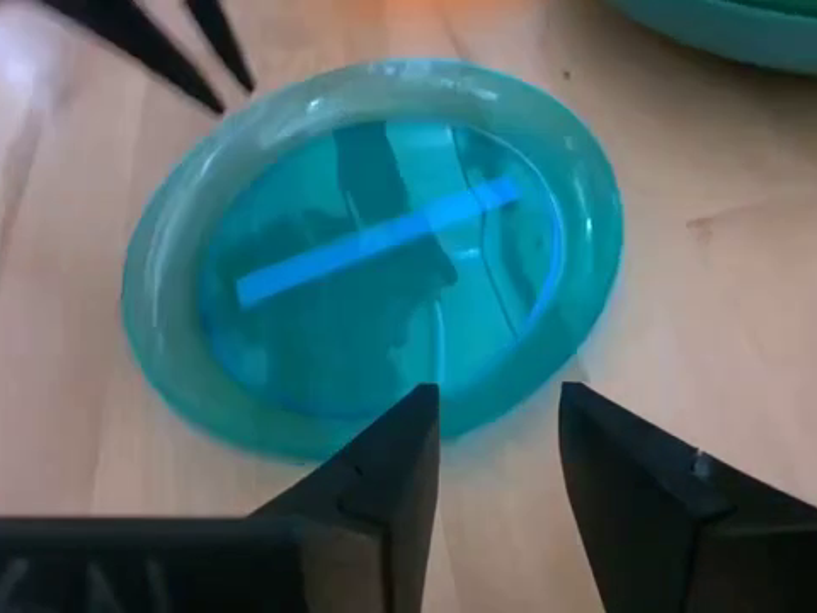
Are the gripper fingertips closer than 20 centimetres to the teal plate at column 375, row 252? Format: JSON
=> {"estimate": true}
